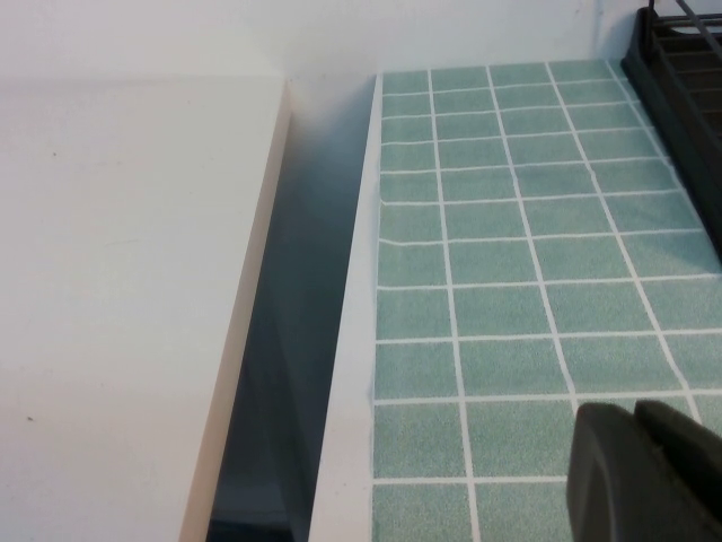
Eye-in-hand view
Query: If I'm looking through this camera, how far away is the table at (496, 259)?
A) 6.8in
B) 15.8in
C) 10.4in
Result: B
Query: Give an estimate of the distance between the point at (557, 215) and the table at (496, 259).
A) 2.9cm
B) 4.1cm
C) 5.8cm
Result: C
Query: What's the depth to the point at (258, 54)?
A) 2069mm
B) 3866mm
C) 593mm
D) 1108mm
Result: C
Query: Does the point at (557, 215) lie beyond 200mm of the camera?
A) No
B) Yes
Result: B
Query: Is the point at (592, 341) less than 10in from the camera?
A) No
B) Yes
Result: A
